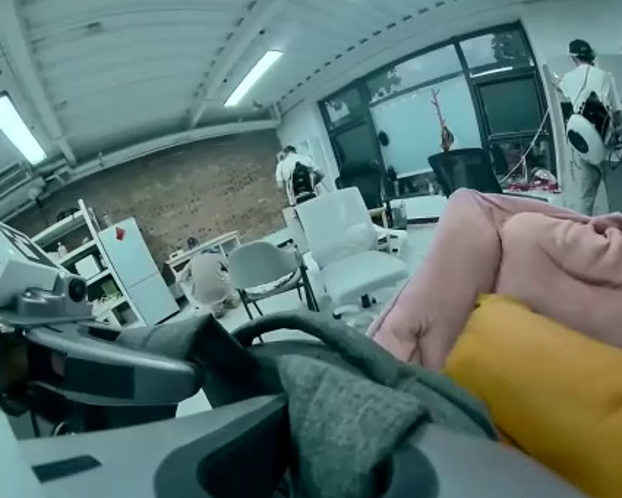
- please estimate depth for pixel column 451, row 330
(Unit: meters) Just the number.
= 0.36
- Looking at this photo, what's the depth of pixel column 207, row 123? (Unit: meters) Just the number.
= 3.62
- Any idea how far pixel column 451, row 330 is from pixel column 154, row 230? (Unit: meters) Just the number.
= 4.02
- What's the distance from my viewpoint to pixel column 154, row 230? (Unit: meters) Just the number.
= 3.19
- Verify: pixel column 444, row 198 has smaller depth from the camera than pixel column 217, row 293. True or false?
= False
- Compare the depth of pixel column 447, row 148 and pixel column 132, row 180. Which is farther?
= pixel column 132, row 180
